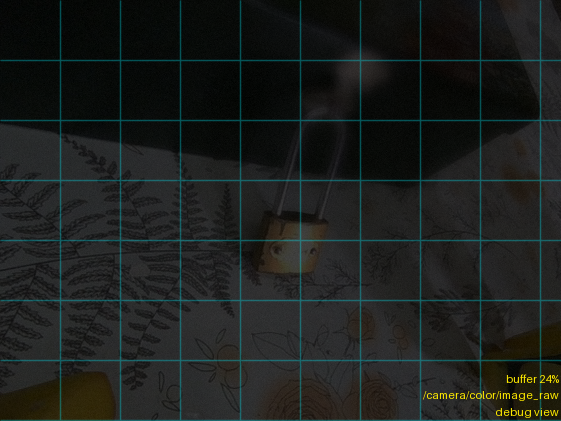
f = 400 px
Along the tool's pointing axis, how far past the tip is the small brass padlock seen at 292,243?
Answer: approximately 84 mm
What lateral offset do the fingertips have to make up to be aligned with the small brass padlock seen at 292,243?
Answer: 7 mm left
